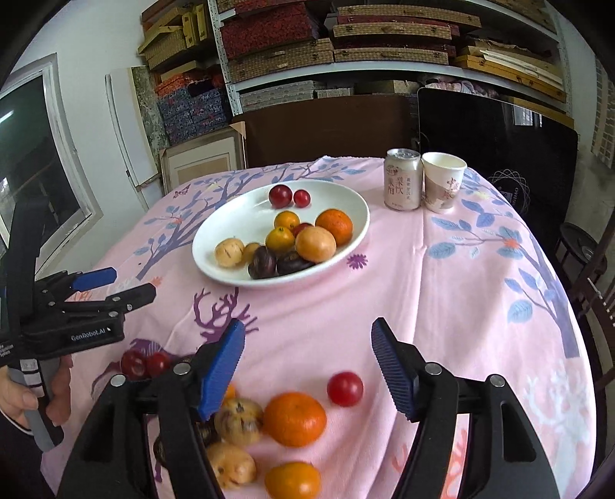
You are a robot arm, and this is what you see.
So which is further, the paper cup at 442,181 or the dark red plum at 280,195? the dark red plum
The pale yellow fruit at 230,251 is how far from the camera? 11.0 in
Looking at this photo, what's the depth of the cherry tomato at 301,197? 15.0 in
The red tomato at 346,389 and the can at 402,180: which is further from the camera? the can
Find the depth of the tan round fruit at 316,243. 9.3 in
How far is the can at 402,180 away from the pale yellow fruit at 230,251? 10.4 in
